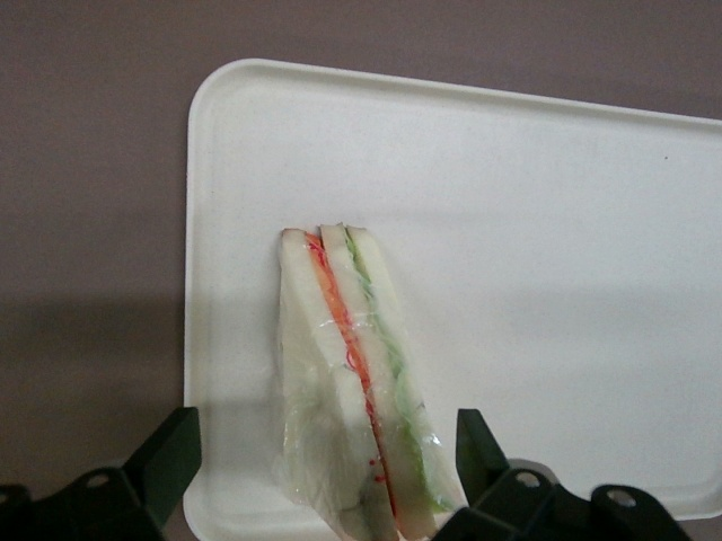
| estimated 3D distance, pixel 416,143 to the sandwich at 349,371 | 13.3 cm |
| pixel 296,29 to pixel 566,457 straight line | 30.6 cm |
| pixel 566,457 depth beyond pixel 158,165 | 6.5 cm |
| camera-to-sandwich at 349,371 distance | 18.5 cm |
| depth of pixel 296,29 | 22.6 cm |
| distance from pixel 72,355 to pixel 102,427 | 4.2 cm |
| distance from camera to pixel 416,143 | 24.3 cm |
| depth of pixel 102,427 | 23.2 cm |
